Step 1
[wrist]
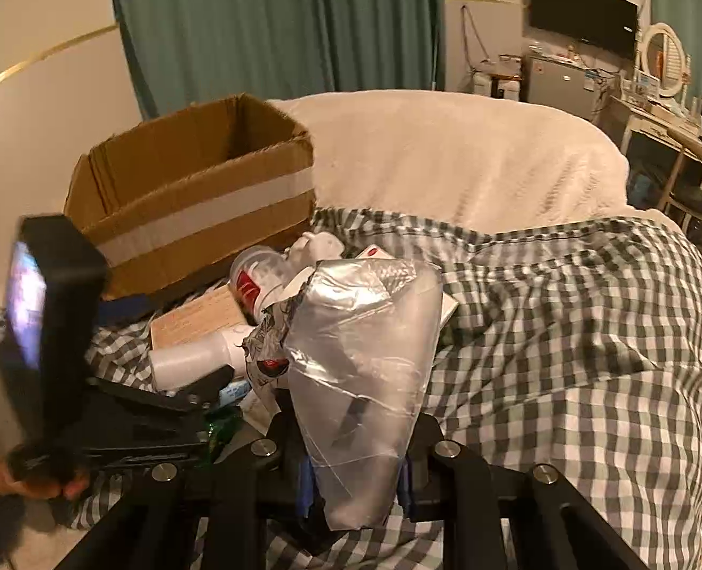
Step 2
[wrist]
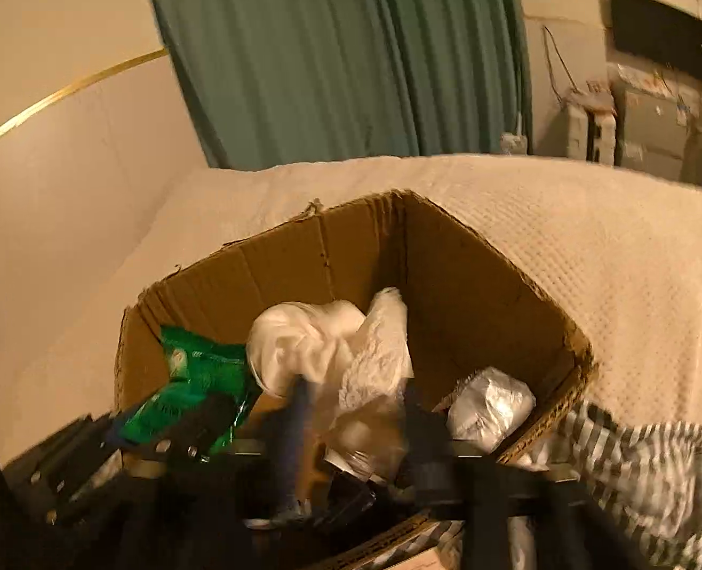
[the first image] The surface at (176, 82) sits 106.6 cm from the camera.
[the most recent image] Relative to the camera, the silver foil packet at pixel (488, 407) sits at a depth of 15.6 cm.
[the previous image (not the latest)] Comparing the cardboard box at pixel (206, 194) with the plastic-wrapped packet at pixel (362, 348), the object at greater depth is the cardboard box.
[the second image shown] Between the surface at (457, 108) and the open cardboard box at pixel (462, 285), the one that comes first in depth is the open cardboard box at pixel (462, 285).
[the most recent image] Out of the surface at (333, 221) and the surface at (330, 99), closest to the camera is the surface at (333, 221).
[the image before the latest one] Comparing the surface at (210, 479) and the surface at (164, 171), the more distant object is the surface at (164, 171).
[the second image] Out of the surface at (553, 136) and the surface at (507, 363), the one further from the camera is the surface at (553, 136).
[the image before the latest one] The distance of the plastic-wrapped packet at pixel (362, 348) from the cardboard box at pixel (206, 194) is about 26.1 cm.
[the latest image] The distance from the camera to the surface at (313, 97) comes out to 135.3 cm.
